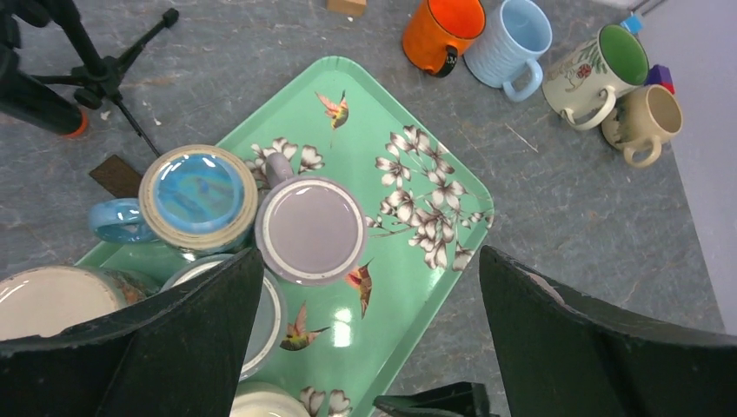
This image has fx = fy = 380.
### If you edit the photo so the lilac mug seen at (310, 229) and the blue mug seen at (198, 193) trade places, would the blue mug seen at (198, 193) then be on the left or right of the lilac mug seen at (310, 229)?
right

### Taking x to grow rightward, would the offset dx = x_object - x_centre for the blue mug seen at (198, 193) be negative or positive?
negative

